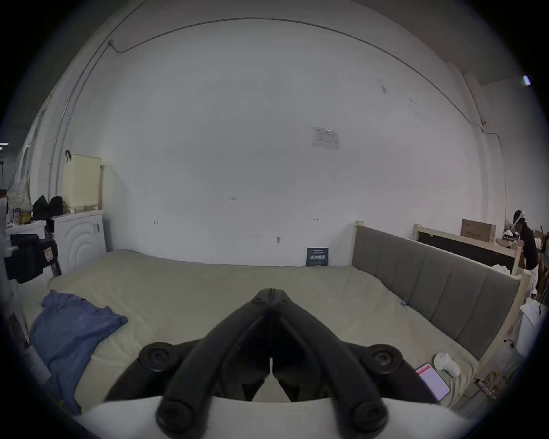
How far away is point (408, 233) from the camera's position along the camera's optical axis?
127.5 centimetres

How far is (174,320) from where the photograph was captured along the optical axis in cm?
45.3

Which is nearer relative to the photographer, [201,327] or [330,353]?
[330,353]

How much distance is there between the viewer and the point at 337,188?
116.2 centimetres

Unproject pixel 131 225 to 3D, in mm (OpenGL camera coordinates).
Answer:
(-1229, -44, -1046)

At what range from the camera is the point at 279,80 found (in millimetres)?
1010

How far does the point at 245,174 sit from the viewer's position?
43.02 inches

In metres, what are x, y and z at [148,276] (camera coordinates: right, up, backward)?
(-0.732, -0.330, -0.720)

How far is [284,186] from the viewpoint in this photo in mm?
1126

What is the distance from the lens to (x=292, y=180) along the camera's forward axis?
1126mm

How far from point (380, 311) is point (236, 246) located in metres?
0.973

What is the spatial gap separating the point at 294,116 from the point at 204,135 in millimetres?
683

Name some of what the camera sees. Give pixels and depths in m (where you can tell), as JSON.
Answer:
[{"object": "olive bed", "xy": [208, 284], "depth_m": 0.777}, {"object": "blue short-sleeved shirt", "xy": [71, 330]}, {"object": "white wad", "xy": [446, 364]}, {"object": "grey padded headboard", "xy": [440, 287]}]

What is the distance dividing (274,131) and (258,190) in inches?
17.91

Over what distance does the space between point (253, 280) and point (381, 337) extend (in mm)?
701

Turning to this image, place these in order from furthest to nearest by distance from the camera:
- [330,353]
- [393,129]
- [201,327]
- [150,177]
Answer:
[393,129] > [150,177] > [201,327] > [330,353]

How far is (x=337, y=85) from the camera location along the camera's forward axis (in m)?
1.047

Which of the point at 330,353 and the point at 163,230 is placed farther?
the point at 163,230
